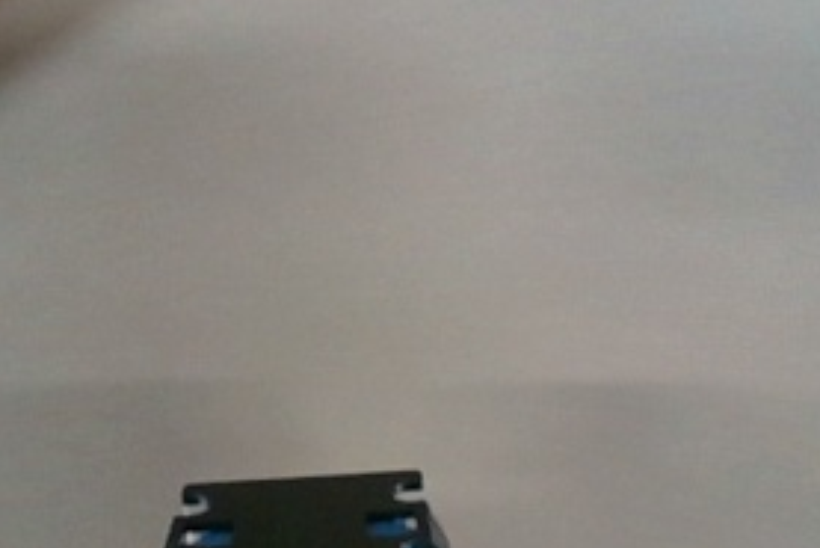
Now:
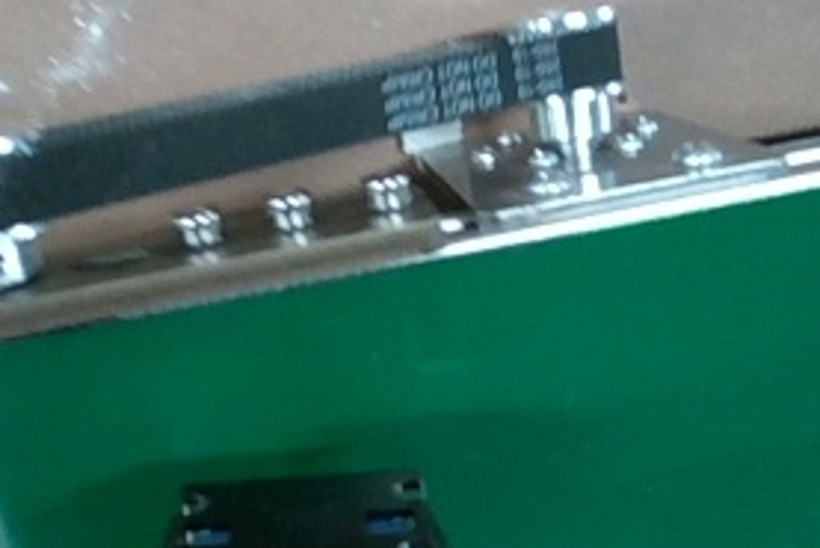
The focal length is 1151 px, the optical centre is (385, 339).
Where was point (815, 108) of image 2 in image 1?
out of view
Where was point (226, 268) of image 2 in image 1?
out of view
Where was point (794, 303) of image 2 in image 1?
out of view
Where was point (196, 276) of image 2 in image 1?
out of view
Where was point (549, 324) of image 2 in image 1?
out of view
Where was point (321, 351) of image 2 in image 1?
out of view
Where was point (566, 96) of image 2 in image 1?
out of view
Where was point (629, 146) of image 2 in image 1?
out of view
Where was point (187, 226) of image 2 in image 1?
out of view
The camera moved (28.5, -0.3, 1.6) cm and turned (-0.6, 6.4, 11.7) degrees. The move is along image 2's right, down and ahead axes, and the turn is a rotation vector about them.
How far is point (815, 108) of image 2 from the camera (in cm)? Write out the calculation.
Same point in image 1: out of view, so can't triangulate
Estimated depth: about 24.4 cm
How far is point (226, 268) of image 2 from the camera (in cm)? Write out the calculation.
Same point in image 1: out of view, so can't triangulate
Estimated depth: about 16.9 cm
